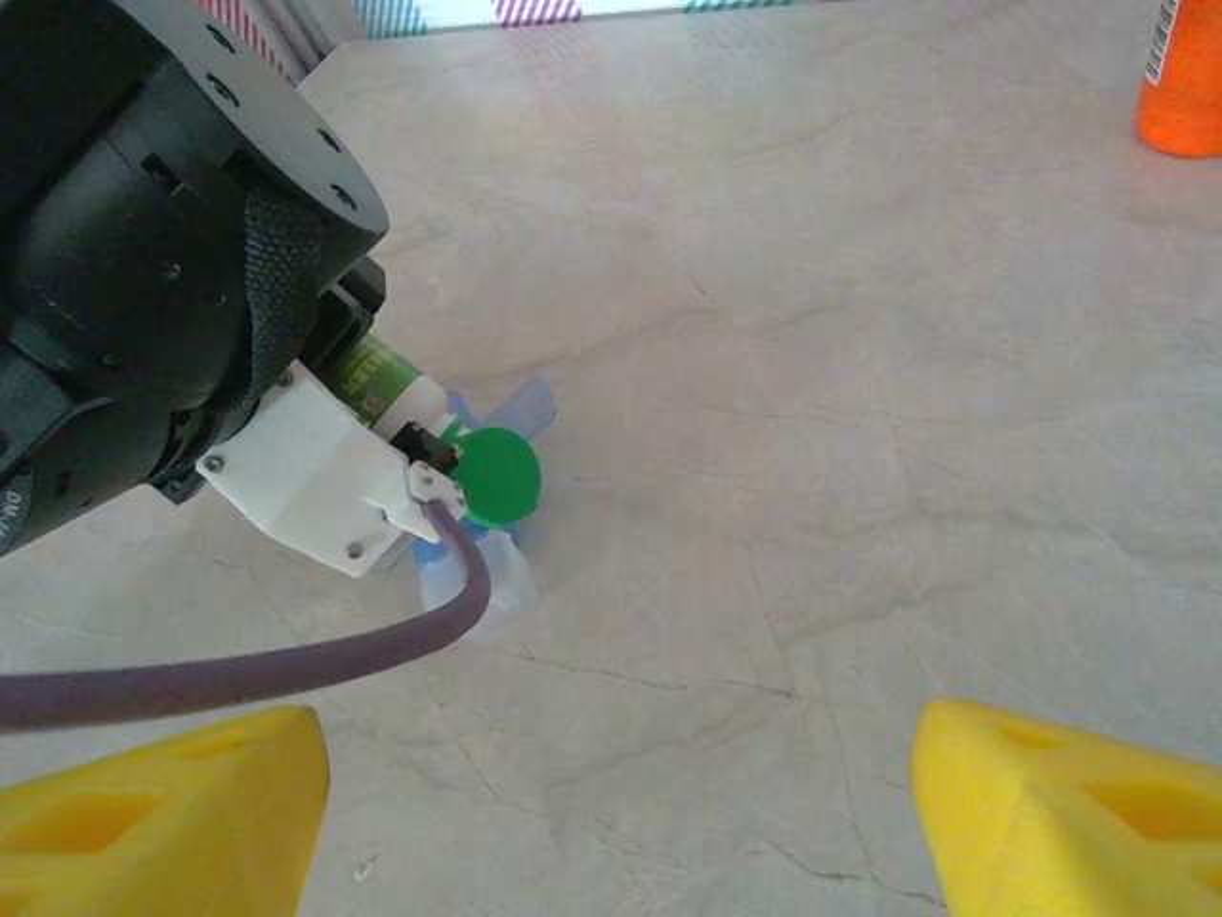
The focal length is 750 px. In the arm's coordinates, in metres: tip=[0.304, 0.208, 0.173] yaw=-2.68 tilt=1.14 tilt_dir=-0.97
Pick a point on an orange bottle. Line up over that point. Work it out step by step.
Orange bottle: pixel (1180, 94)
Going straight down, the gripper lands at: (784, 909)
Offset right in the image ≈ 0.205 m
Offset up in the image ≈ 0.268 m
Image right, in the arm's axes = (cos(yaw), sin(yaw)) = (cos(-2.68), sin(-2.68)) = (-0.895, -0.445)
Image up, in the arm's axes = (-sin(yaw), cos(yaw)) = (0.445, -0.895)
Move = offset right * image right + offset up * image up = 0.205 * (-0.895, -0.445) + 0.268 * (0.445, -0.895) = (-0.064, -0.331) m
New position = tip + move = (0.304, 0.208) + (-0.064, -0.331) = (0.240, -0.123) m
Distance to move = sqrt((-0.064)^2 + (-0.331)^2) = 0.337 m
Lined up before moving (within 0.02 m)? 0.337 >= 0.02, so no
